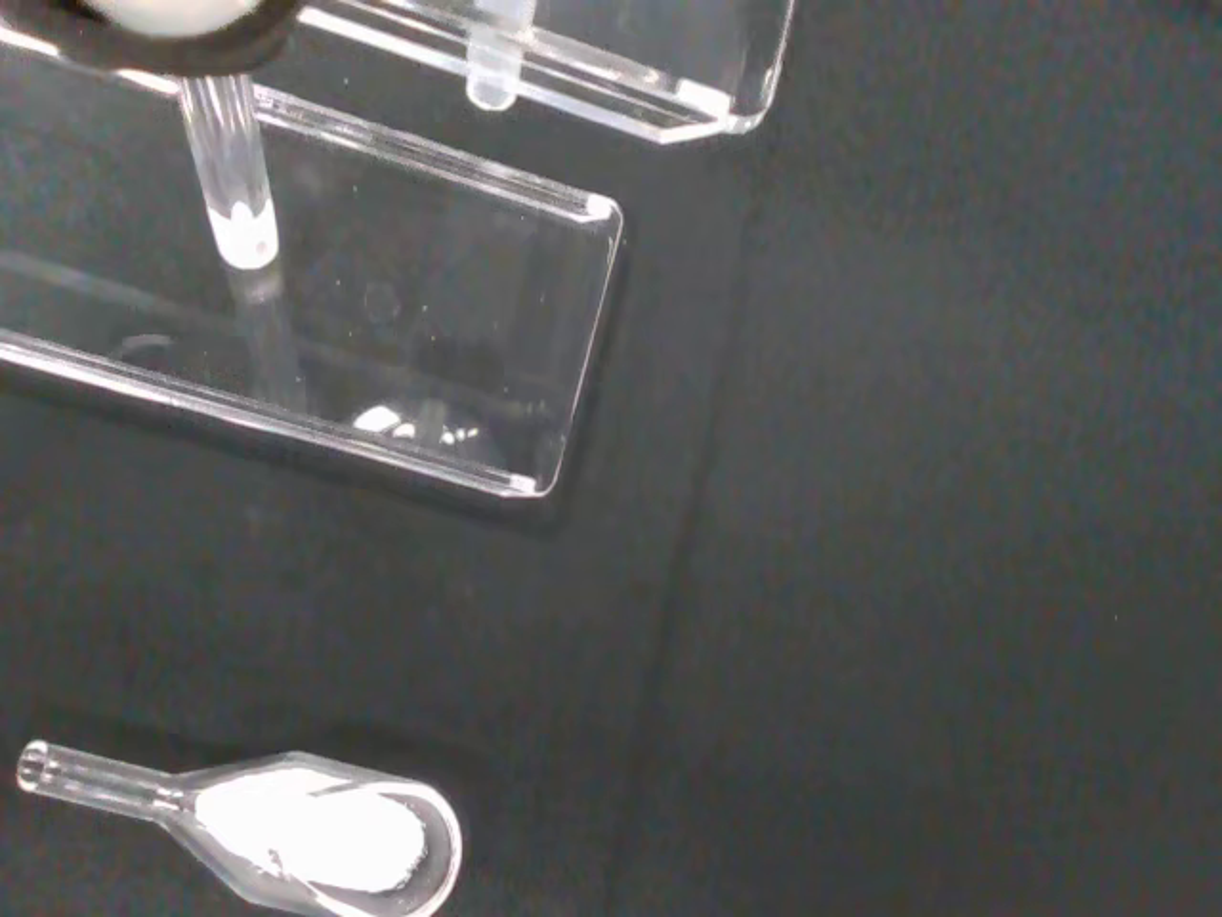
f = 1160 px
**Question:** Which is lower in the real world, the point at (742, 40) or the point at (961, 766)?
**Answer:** point at (961, 766)

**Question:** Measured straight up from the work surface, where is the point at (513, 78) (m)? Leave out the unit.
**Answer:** 0.180

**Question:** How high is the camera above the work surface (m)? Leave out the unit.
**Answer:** 0.320

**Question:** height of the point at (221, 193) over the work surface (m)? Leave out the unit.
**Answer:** 0.048

